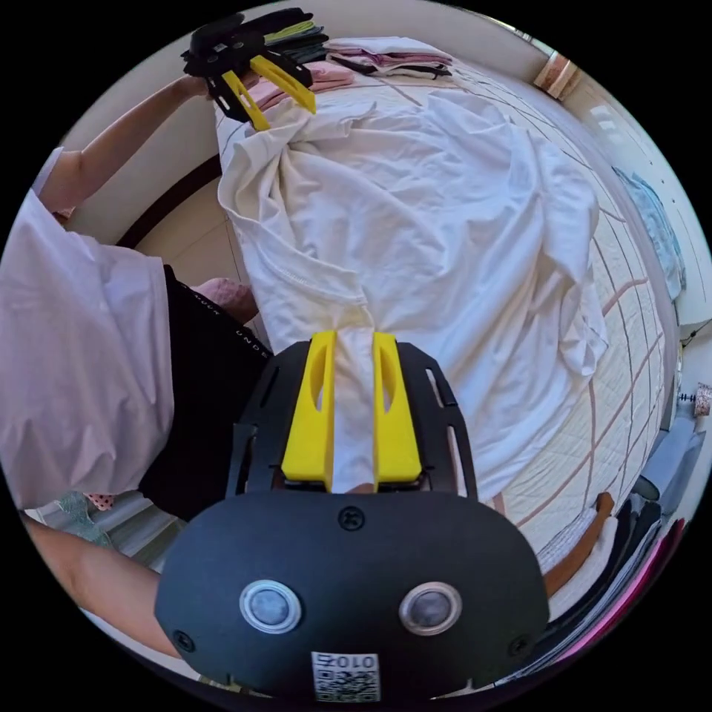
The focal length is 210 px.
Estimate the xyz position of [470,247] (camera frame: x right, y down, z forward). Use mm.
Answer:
(106, -106, 158)

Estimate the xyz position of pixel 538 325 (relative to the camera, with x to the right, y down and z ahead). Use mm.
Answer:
(188, -38, 164)

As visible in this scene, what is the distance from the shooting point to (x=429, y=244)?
0.16 m

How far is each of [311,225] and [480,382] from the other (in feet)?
0.73

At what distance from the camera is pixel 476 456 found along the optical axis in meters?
0.17

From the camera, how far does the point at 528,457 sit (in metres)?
0.17

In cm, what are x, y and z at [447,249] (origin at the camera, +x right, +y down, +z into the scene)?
(8.2, -10.0, 15.9)

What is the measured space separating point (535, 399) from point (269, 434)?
0.24 meters

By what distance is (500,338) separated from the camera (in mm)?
163

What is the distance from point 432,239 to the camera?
0.527 ft

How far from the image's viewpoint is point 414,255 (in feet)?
0.54

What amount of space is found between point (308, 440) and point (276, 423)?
15mm

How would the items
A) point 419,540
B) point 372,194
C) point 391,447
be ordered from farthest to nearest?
point 372,194
point 391,447
point 419,540

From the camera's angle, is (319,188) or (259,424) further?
(319,188)

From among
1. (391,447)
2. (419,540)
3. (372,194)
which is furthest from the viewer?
(372,194)

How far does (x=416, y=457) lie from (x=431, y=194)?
22.9cm

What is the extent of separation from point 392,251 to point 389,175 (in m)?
0.10

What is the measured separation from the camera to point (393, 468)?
0.06 meters

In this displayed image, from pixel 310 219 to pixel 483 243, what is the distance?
0.17m

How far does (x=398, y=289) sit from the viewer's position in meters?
0.17

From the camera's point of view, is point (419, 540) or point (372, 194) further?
point (372, 194)

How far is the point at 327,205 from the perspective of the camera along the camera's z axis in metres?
0.18

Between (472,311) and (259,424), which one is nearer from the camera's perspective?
(259,424)
